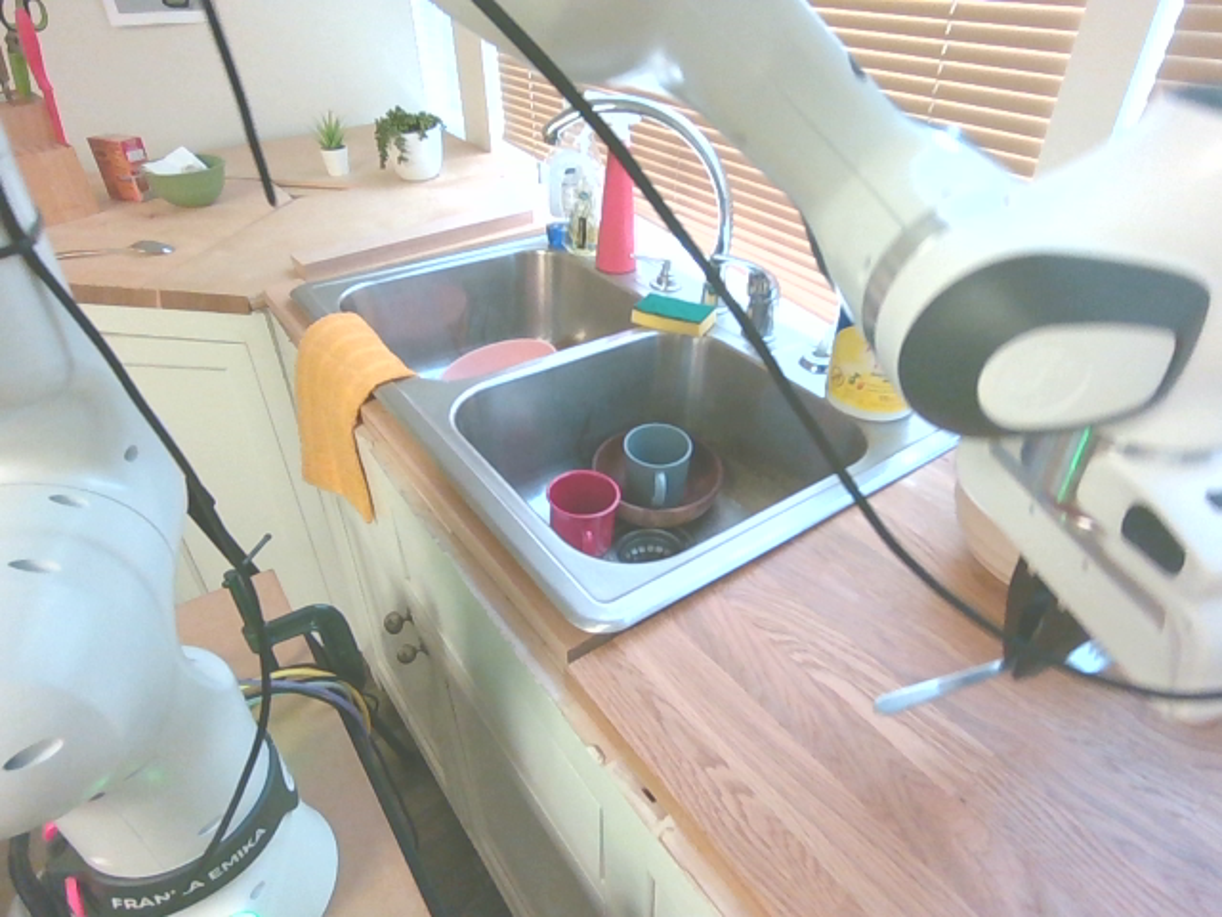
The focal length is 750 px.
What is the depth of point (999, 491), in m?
0.454
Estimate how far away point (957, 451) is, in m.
0.492
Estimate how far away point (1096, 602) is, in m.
0.388
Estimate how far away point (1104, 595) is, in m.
0.381
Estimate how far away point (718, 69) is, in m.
0.311
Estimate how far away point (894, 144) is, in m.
0.355
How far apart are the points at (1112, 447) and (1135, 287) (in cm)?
9.5
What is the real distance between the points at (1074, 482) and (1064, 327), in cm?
11.8
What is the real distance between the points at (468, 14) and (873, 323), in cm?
19.9
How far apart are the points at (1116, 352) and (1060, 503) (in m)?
0.132
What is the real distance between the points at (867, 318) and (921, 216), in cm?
4.6
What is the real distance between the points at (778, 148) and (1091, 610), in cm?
28.5
